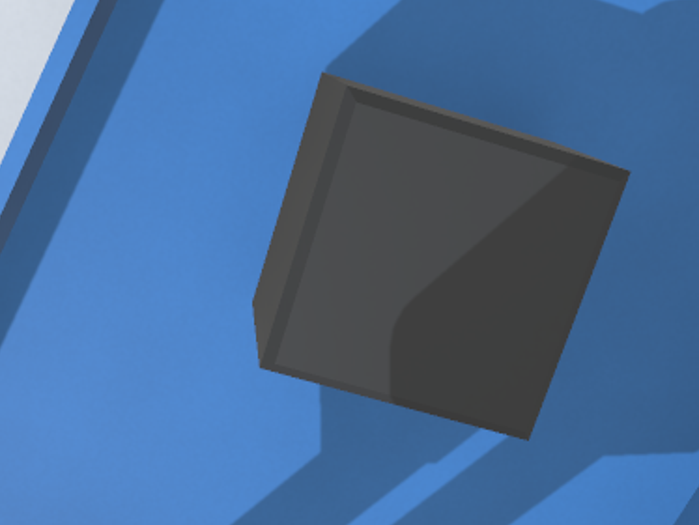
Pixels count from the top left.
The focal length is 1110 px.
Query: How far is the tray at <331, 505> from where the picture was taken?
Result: 17.1 cm.
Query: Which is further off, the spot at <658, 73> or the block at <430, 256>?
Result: The spot at <658, 73>, I'd say.
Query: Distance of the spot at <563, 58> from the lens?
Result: Depth: 16.0 cm.
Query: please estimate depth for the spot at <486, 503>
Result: The spot at <486, 503> sits about 17.4 cm away.
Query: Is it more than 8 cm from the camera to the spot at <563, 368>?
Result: Yes
